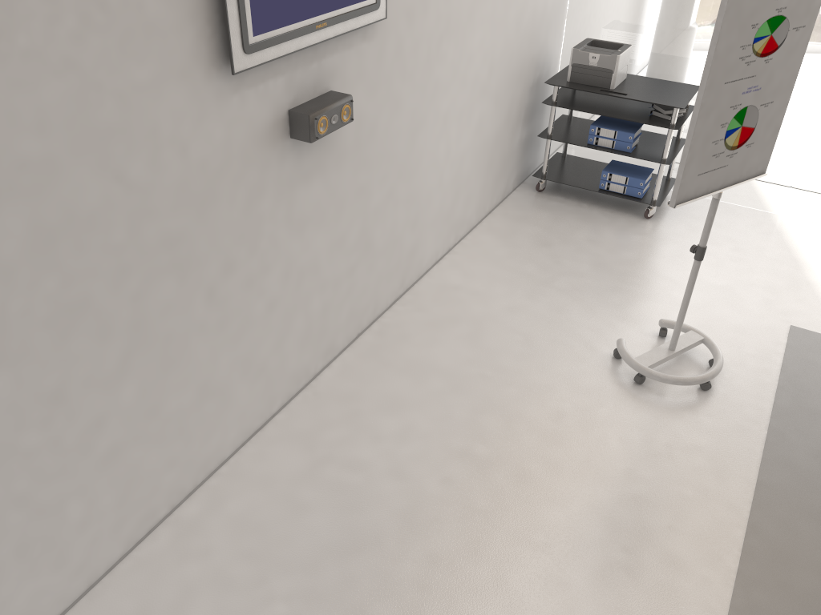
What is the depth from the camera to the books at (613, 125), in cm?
517.6
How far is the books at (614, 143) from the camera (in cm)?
521.6
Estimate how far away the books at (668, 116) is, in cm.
500.6
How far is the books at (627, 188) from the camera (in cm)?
532.9
